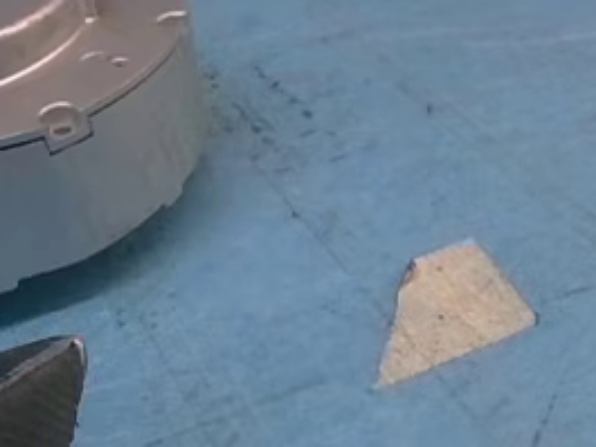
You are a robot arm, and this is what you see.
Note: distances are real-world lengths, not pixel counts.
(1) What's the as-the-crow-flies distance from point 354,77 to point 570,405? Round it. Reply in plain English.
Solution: It comes to 11 cm.
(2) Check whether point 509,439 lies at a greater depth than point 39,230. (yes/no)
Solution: no
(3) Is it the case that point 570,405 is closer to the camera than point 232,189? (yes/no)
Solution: yes
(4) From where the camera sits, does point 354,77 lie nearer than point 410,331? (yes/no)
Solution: no
